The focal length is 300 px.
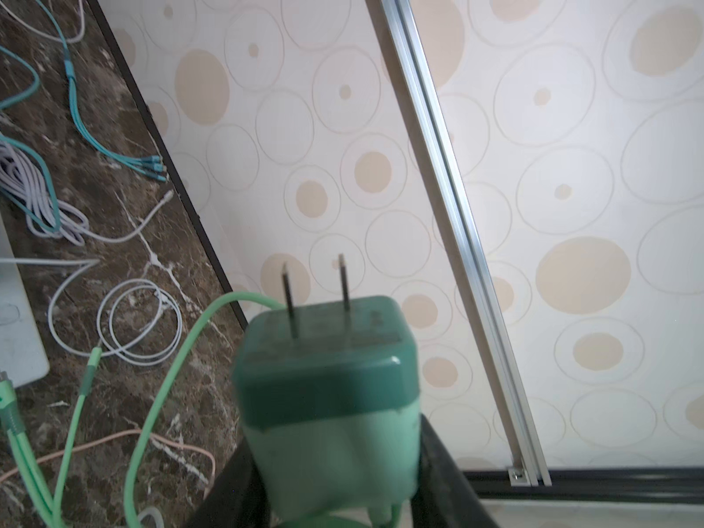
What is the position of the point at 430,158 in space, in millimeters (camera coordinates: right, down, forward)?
(103, -130, 391)

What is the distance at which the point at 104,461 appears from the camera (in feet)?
1.040

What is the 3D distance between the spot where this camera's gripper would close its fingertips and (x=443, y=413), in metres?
0.521

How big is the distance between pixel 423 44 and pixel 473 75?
7.2cm

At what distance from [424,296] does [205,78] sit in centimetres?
49.0

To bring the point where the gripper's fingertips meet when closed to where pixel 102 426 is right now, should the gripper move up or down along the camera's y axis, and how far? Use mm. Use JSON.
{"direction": "down", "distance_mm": 121}

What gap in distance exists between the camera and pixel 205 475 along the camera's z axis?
1.372 ft

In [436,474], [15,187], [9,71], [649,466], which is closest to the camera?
[436,474]

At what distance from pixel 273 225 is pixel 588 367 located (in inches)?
21.14

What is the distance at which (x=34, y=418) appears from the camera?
0.908 ft

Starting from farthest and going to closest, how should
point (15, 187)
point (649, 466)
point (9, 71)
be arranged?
point (649, 466), point (9, 71), point (15, 187)

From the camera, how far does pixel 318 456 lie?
65mm

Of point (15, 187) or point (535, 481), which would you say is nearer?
point (15, 187)

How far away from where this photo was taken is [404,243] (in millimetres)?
471

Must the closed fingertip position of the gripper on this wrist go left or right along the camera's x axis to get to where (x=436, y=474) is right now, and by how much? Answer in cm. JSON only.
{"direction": "right", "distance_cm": 2.4}

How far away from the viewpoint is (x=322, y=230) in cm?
50.4

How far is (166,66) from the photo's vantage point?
481mm

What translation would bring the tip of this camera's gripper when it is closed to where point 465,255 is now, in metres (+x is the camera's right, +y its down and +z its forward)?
(0.163, -0.061, 0.325)

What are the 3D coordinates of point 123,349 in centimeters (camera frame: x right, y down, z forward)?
(-28.5, 9.9, 35.9)

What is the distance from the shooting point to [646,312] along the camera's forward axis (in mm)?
408

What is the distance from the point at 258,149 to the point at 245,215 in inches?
4.49

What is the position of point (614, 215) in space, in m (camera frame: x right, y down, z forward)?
(0.329, -0.058, 0.383)

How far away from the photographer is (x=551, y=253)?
1.365 ft

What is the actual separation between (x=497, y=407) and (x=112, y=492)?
21.41 inches

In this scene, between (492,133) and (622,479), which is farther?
(622,479)

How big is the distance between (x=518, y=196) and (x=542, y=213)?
0.038 m
